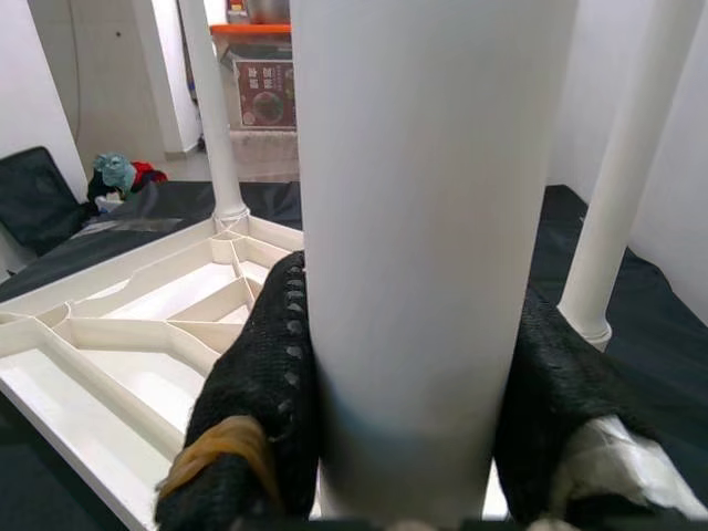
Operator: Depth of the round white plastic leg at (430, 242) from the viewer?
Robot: Depth: 2.1 in.
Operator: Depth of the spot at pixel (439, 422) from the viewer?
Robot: Depth: 2.4 in.
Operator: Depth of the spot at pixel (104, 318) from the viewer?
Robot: Depth: 17.3 in.
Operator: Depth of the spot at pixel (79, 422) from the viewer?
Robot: Depth: 12.4 in.
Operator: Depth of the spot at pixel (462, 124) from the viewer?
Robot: Depth: 2.0 in.
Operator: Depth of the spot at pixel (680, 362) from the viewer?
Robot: Depth: 15.9 in.
